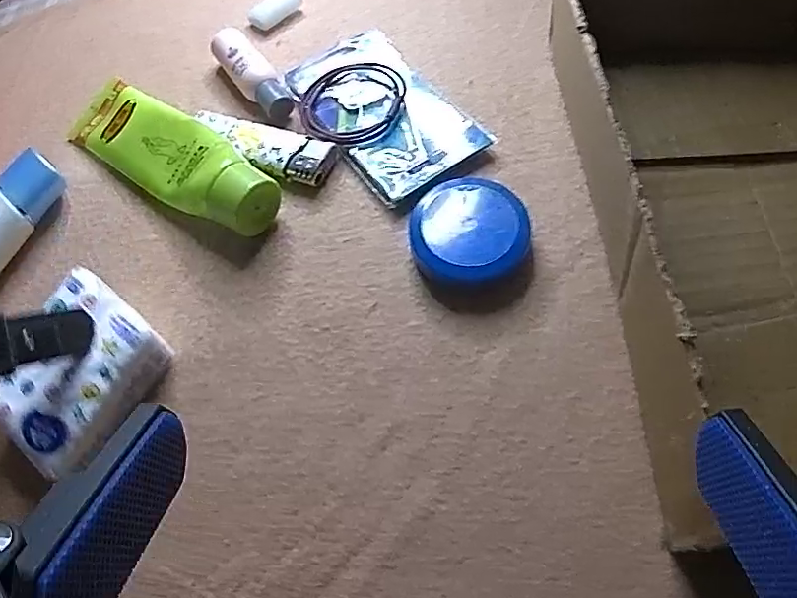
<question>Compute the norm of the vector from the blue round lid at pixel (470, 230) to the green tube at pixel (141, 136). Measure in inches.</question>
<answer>7.0 in.</answer>
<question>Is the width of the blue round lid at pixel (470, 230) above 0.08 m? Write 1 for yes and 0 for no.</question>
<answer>0</answer>
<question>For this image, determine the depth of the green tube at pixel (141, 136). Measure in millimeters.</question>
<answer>287 mm.</answer>
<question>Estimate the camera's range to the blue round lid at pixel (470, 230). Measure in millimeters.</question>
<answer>247 mm.</answer>
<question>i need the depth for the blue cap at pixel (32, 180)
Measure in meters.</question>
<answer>0.260 m.</answer>
